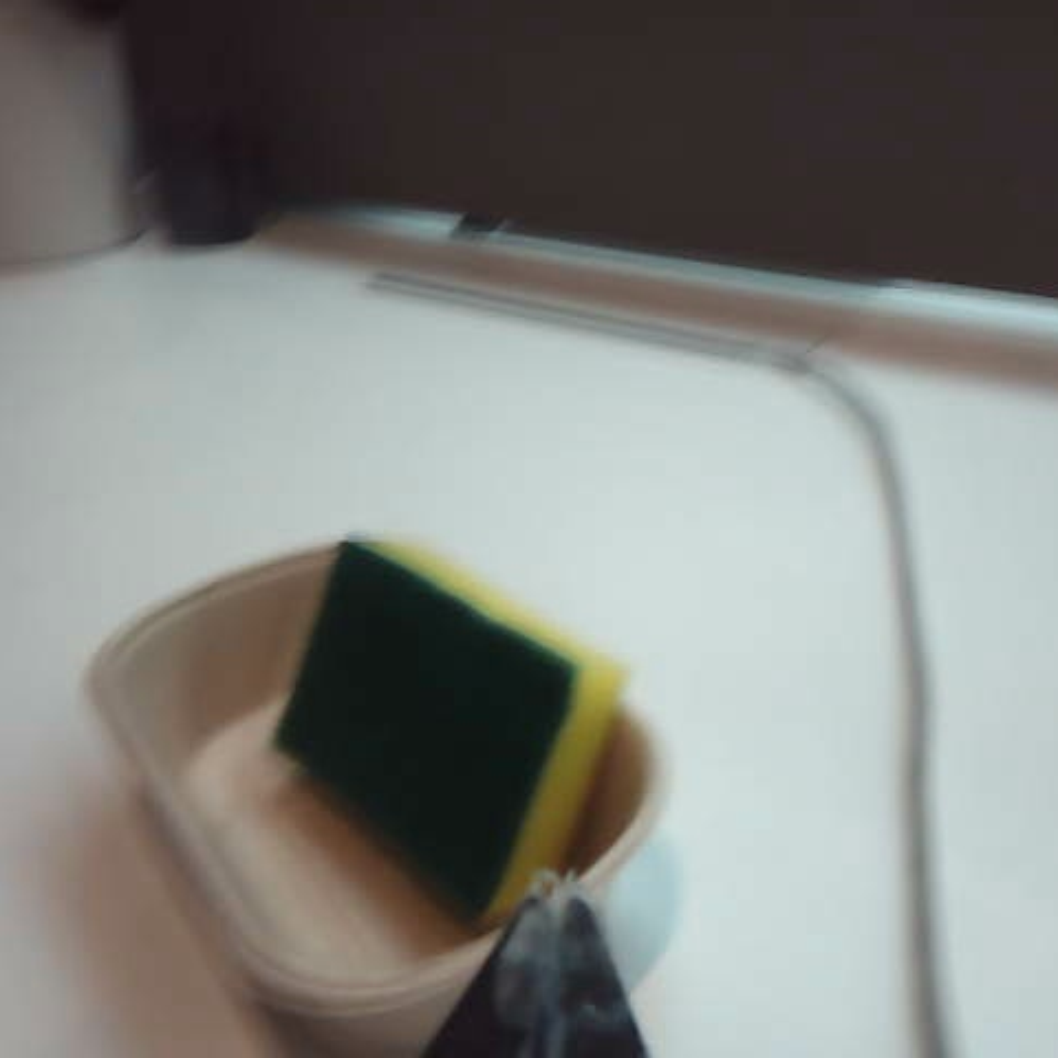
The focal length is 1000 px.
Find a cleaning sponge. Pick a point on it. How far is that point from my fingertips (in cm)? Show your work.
Where the fingertips would meet: at (549, 916), depth ≈ 9.6 cm
Cleaning sponge: at (448, 719), depth ≈ 28.2 cm
Forward = object depth − fingertip depth = 28.2 − 9.6 = 18.6 cm
Right of the fingertips ≈ -4.6 cm
Down from the fingertips ≈ 1.7 cm
Distance = √(forward² + right² + down²) = √(18.6² + (-4.6)² + 1.7²) = 19.2 cm
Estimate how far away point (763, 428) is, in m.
0.56
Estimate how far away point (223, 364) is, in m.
0.67
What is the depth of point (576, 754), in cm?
26.8
